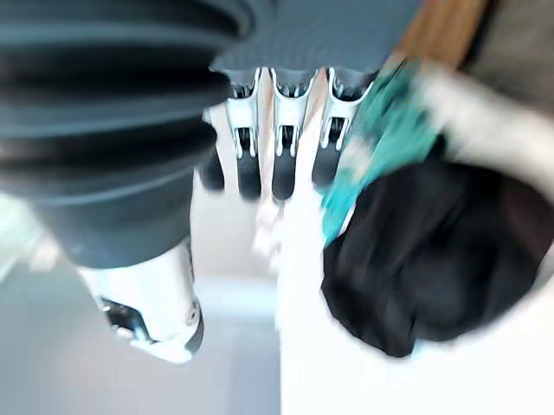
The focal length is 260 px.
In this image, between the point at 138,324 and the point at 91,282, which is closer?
the point at 91,282

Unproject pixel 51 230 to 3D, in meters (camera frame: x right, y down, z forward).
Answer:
(-0.064, 0.004, 0.076)

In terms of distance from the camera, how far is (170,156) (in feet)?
0.216

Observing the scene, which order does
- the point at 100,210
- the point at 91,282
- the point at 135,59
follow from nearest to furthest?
the point at 135,59 < the point at 100,210 < the point at 91,282

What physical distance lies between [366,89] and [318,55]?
0.046 m

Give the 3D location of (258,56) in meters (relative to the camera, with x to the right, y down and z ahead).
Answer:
(-0.003, -0.042, 0.069)

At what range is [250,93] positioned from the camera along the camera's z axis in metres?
0.120

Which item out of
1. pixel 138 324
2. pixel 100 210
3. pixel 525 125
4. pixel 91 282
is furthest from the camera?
pixel 525 125

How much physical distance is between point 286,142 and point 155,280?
94 millimetres

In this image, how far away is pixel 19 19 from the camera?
0.131 ft

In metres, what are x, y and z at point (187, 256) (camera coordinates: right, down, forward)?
(-0.034, 0.016, 0.107)

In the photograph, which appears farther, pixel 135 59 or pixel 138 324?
pixel 138 324

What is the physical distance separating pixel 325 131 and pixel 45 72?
11.1 centimetres

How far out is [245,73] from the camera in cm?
10.4

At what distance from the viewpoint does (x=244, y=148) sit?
0.150m

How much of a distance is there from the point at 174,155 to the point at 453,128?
288 millimetres

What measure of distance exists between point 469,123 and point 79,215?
31.1 centimetres

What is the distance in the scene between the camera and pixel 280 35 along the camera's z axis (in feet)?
0.204

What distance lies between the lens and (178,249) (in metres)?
0.097

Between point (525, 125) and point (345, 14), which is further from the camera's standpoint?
point (525, 125)

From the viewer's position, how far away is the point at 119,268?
91mm

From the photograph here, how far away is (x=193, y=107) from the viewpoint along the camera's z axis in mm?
62
